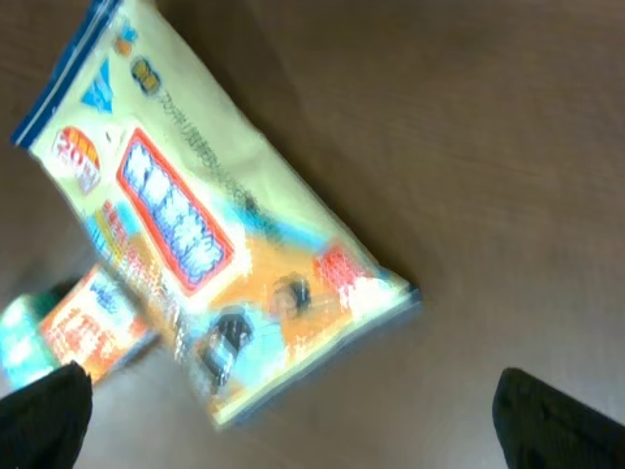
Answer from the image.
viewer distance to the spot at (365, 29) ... 0.208 meters
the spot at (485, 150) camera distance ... 0.196 meters
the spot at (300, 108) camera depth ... 0.222 meters
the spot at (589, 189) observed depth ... 0.184 meters
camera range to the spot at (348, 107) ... 0.214 meters
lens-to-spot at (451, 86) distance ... 0.198 meters
